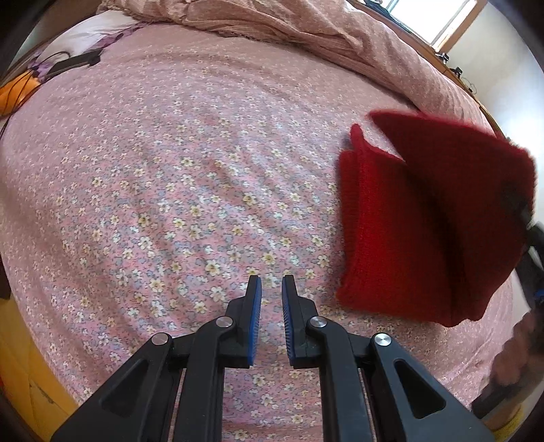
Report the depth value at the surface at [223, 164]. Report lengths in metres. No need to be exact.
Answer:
0.18 metres
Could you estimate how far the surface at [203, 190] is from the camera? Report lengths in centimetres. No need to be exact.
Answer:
17 centimetres
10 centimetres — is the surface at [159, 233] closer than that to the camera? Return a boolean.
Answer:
false
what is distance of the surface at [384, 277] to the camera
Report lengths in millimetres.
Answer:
158 millimetres
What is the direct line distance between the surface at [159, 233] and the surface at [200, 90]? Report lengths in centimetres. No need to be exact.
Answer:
20 centimetres
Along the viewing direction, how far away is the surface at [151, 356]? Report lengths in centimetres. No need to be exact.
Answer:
5 centimetres
